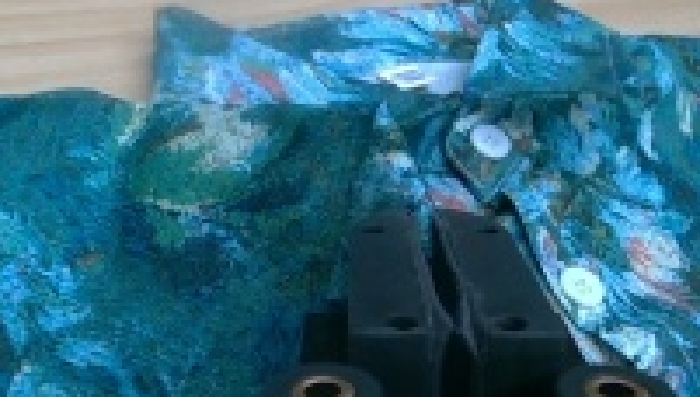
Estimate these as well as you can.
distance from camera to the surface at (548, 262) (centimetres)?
20.3 cm.
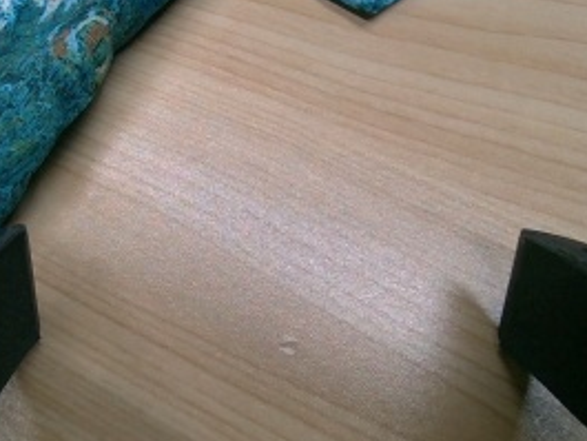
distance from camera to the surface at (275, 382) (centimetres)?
9.2 cm.
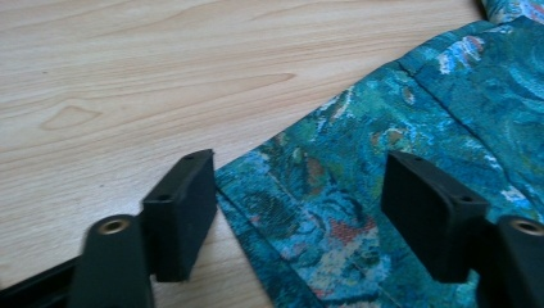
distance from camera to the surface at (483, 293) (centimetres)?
6.2 cm.
